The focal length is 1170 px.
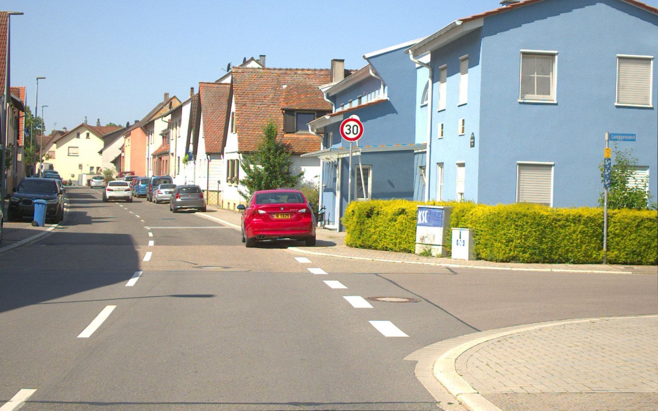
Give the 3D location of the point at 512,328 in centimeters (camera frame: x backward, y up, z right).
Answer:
(-1357, -146, 215)

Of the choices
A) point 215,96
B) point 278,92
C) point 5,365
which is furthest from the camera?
point 215,96

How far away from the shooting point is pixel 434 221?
26.0 metres

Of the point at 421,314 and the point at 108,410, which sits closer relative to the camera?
the point at 108,410

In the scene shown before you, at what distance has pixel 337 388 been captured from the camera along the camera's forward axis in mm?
9113

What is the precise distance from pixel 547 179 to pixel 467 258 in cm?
527

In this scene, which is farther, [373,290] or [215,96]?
[215,96]

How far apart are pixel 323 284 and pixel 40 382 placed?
1002 cm

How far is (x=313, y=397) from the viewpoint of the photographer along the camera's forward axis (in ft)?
28.4

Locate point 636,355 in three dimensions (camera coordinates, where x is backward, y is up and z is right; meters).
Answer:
(-11.17, -1.46, 2.95)

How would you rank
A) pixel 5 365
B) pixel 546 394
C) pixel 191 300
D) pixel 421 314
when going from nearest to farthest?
pixel 546 394 < pixel 5 365 < pixel 421 314 < pixel 191 300

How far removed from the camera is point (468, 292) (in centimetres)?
1797

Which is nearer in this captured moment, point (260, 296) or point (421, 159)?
point (260, 296)

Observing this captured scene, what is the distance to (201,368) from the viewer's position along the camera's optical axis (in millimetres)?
9988

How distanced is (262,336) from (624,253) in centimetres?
1377

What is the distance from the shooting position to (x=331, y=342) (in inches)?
466

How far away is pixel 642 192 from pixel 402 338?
1770 cm

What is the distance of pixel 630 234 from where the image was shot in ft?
79.2

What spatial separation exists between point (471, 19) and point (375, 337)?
17646 millimetres

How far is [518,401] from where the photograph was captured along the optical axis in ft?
28.1

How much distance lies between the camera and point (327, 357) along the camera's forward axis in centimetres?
1084

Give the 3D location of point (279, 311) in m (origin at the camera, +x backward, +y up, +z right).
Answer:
(-14.73, -1.37, -0.59)

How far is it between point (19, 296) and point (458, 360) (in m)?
7.78
